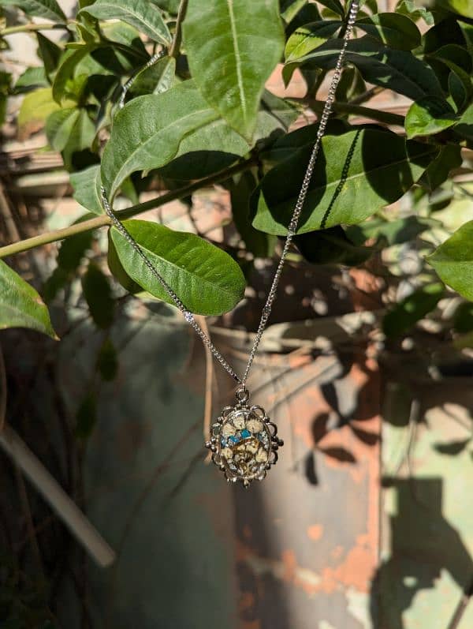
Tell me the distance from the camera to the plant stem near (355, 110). 0.352 m
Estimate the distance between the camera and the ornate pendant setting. 0.358 m
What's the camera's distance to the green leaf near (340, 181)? 0.324 m
